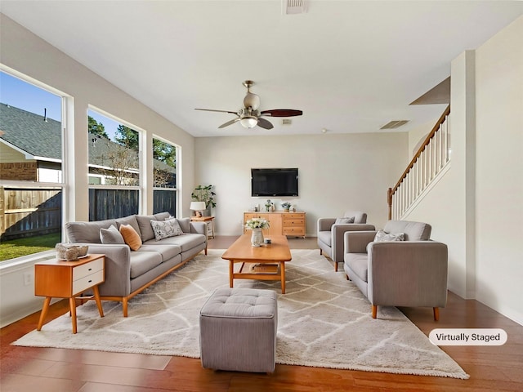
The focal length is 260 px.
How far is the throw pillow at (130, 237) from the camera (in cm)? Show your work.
Opposite edges: (120, 224), (139, 248)
Physical size ≈ 40.4 cm
Size in the image = √((139 − 120)² + (248 − 224)²) = 31 px
Depth = focal length × physical size / size in the image = 260 × 40.4 / 31 = 338.8 cm
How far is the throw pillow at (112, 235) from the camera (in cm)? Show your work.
Opposite edges: (99, 238), (123, 238)
Physical size ≈ 27.2 cm
Size in the image = 123 − 99 = 24 px
Depth = focal length × physical size / size in the image = 260 × 27.2 / 24 = 294.7 cm
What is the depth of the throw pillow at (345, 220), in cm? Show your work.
Opposite edges: (335, 221), (354, 220)
Physical size ≈ 34.5 cm
Size in the image = √((354 − 335)² + (221 − 220)²) = 19 px
Depth = focal length × physical size / size in the image = 260 × 34.5 / 19 = 472.1 cm
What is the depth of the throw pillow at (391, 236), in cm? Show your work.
Opposite edges: (374, 236), (405, 236)
Physical size ≈ 36.8 cm
Size in the image = 405 − 374 = 31 px
Depth = focal length × physical size / size in the image = 260 × 36.8 / 31 = 308.6 cm
